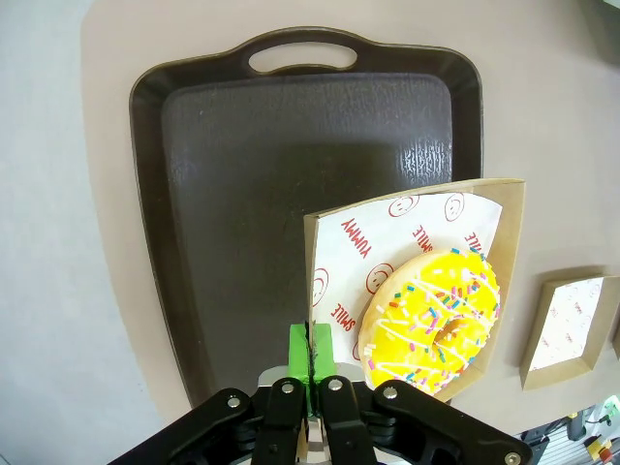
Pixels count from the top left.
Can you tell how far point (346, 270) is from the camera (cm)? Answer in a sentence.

Point (346, 270) has a depth from the camera of 14.8 centimeters.

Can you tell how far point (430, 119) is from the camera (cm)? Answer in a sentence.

Point (430, 119) has a depth from the camera of 27.6 centimeters.

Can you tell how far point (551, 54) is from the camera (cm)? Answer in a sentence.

Point (551, 54) has a depth from the camera of 25.6 centimeters.

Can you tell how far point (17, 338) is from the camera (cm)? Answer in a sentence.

Point (17, 338) has a depth from the camera of 129.4 centimeters.

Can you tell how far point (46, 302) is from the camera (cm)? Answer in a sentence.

Point (46, 302) has a depth from the camera of 121.8 centimeters.

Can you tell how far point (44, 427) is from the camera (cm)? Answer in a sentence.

Point (44, 427) has a depth from the camera of 150.6 centimeters.

